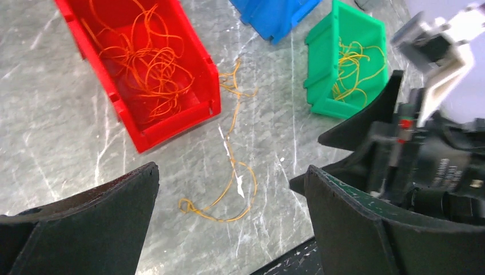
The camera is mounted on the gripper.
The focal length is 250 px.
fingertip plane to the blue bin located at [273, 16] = 299mm.
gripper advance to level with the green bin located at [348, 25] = 355mm.
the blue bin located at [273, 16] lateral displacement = Right by 51mm.
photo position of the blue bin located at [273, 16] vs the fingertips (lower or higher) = Higher.
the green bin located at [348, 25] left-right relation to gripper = Right.
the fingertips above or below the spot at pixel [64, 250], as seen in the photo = Above.
